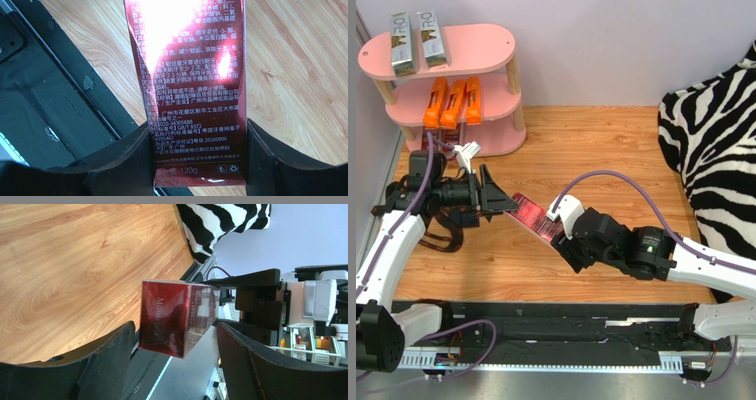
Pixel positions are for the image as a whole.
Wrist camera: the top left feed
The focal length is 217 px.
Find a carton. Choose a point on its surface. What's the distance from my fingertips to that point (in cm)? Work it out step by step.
Where the fingertips would meet: pixel (198, 120), depth ≈ 14.9 cm
Carton: pixel (189, 76), depth ≈ 10.7 cm
Forward = object depth − fingertip depth = 10.7 − 14.9 = -4.2 cm
Right of the fingertips ≈ -0.4 cm
Down from the fingertips ≈ -2.7 cm
Distance = √(forward² + right² + down²) = √((-4.2)² + (-0.4)² + (-2.7)²) = 5.0 cm
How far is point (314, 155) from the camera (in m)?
0.342
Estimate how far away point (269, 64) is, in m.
0.336
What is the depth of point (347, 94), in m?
0.345
